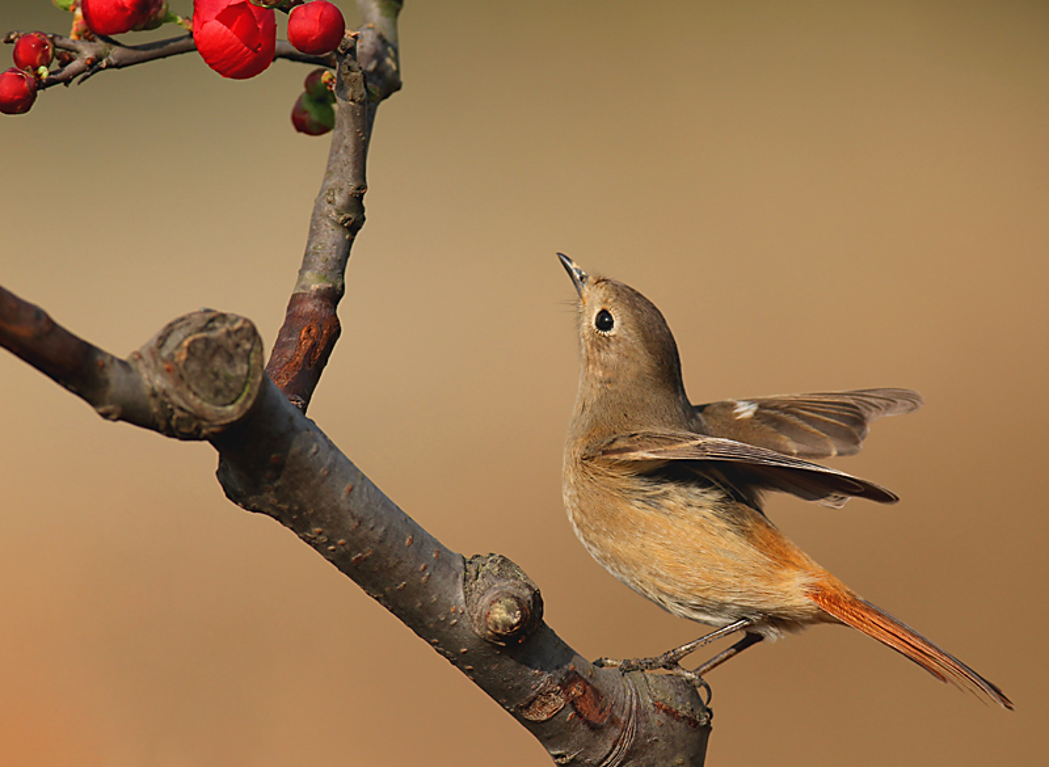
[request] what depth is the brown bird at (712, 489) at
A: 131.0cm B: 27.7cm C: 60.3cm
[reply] B
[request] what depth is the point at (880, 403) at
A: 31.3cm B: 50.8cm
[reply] A
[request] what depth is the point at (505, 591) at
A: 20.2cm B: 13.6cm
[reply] A
